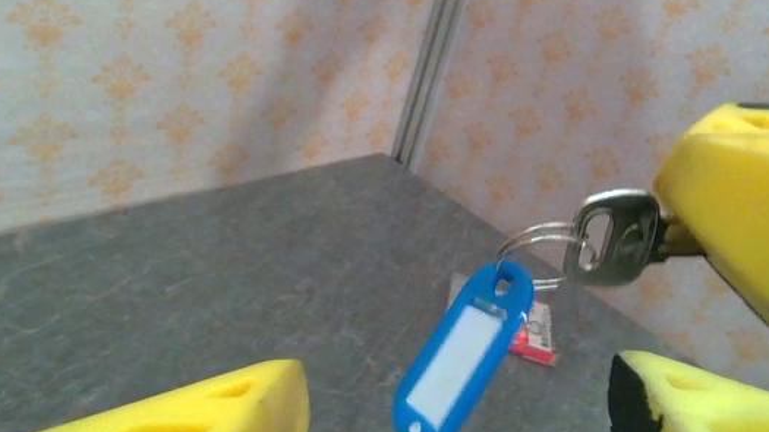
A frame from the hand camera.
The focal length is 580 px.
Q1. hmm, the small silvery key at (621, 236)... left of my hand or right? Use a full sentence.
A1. In this image, the small silvery key at (621, 236) sits on the gripper's right.

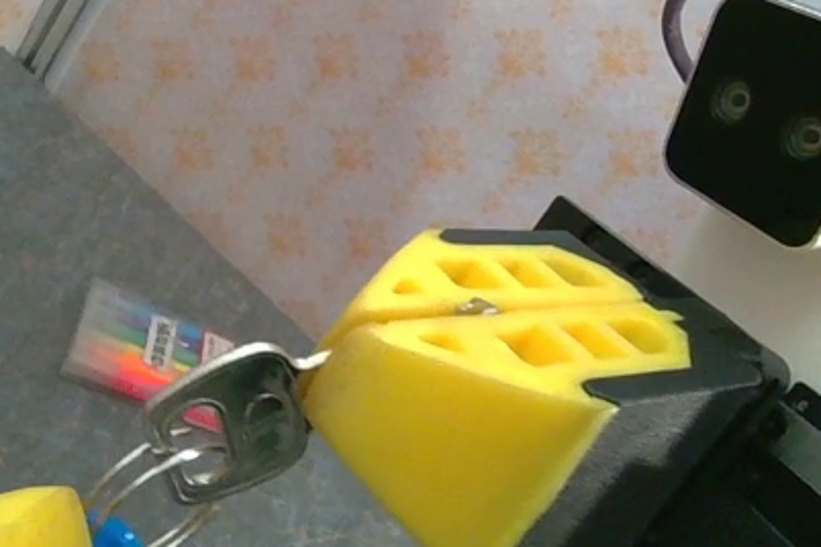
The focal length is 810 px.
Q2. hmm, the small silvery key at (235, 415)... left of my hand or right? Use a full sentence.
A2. In this image, the small silvery key at (235, 415) sits on the gripper's left.

